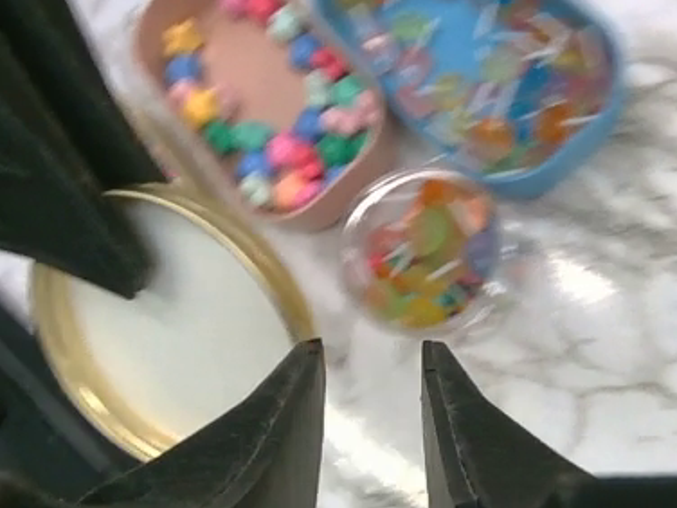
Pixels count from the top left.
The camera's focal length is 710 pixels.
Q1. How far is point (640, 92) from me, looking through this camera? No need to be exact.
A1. It's 14in away.

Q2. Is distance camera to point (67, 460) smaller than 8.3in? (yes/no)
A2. no

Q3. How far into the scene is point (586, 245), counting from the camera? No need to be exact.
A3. Estimated at 14in.

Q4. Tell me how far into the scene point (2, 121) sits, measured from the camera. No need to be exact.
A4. About 6in from the camera.

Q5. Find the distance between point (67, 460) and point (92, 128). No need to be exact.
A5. Roughly 14in in a straight line.

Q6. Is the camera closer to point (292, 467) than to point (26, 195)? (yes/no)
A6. yes

